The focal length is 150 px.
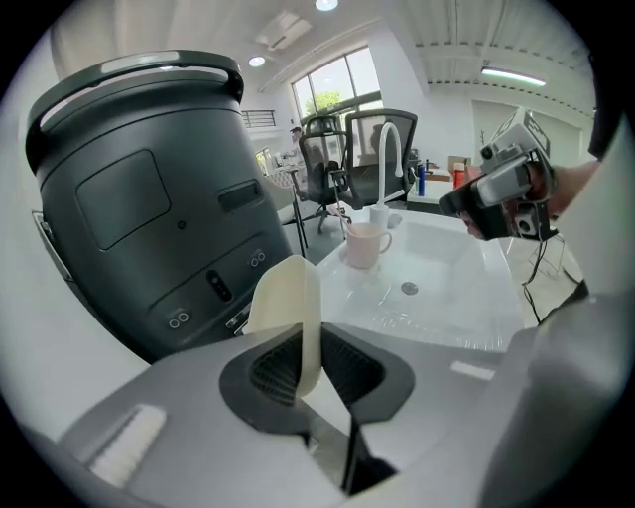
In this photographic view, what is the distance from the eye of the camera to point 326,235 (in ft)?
5.45

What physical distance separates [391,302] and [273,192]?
0.81 metres

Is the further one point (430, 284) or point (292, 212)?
point (292, 212)

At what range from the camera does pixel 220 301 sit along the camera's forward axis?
306 millimetres

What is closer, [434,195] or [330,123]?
[434,195]

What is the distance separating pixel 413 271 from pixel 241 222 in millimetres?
592

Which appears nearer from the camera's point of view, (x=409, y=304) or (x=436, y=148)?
(x=409, y=304)

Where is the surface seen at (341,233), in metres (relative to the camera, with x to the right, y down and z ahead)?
(0.307, -0.205, 1.639)

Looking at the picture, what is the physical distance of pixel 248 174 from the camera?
32.4cm

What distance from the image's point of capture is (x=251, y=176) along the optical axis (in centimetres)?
33.3

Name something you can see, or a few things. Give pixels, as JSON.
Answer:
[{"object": "black machine", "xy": [149, 197]}]

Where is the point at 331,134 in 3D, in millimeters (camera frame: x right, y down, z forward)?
(160, -1064, 1142)

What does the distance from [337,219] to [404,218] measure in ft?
4.62

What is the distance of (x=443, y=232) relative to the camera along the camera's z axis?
1.475 ft

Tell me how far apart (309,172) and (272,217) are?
1.17 meters

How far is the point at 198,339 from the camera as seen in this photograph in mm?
265

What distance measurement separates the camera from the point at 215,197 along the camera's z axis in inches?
10.42

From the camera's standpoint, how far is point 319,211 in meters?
1.83
